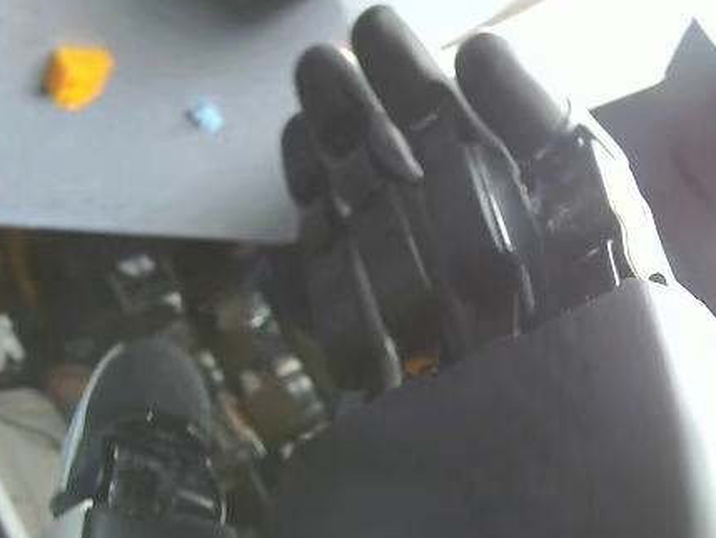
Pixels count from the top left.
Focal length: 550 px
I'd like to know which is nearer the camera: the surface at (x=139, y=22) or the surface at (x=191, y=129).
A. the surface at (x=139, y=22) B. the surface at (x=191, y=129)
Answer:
A
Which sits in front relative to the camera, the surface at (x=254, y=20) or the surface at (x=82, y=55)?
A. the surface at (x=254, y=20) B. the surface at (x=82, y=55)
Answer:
B
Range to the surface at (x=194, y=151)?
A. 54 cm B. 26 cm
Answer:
A
